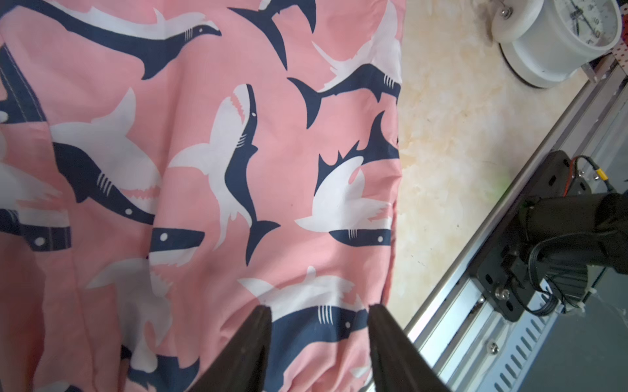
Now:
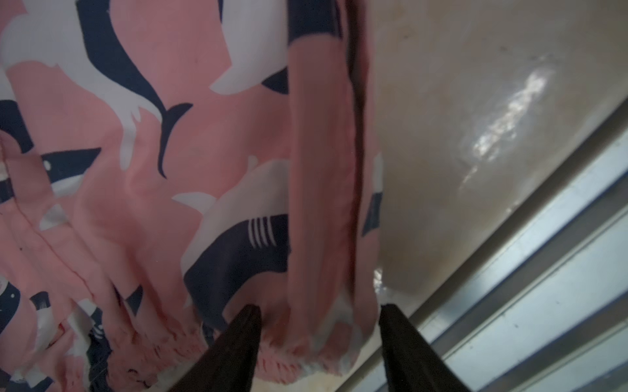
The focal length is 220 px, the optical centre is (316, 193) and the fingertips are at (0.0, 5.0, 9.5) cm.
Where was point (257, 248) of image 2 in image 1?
[322, 324]
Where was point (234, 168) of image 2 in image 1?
[298, 273]
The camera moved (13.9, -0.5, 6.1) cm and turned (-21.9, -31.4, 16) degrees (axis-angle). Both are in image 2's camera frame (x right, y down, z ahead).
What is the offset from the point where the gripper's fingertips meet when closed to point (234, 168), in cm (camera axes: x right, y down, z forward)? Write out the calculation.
In image 1: (298, 273)
Lens distortion: small
With the camera's turn undone = (298, 273) rotated by (21.9, 31.4, -16) degrees = (437, 173)
Disparity in x = 437 − 234 = 203 px
Pixels from centre = 437 − 316 = 121 px
Depth = (focal length × move right − pixels from centre × move ahead) ÷ disparity = (220 × 13.9 − 121 × 6.1) ÷ 203 = (3058 − 738.1) ÷ 203 = 2319.9 ÷ 203 = 11.4 cm
Right of the camera = (x − centre x) × depth ÷ focal length = (234 − 316) × 11.4 ÷ 220 = -4.2 cm
Down from the camera = (y − centre y) × depth ÷ focal length = (168 − 193) × 11.4 ÷ 220 = -1.3 cm
Offset = (right, down, depth) − fingertips = (-4.2, -1.3, 11.4) − (0.0, 5.0, 9.5) = (-4.2, -6.3, 1.9) cm
If I closed now, would that point be between the fingertips? no
